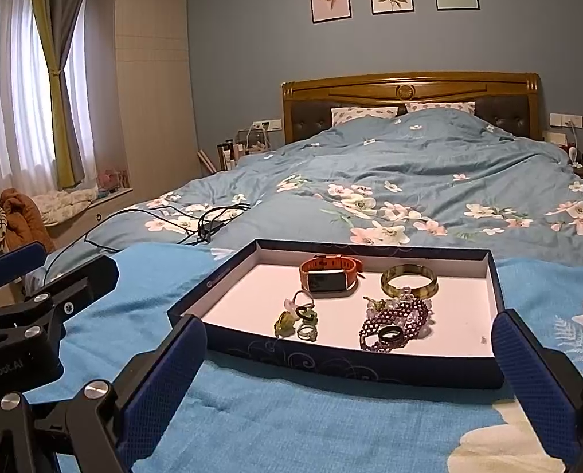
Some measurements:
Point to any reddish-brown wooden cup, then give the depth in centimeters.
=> I can't spot any reddish-brown wooden cup.
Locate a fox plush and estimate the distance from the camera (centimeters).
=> I don't see a fox plush.
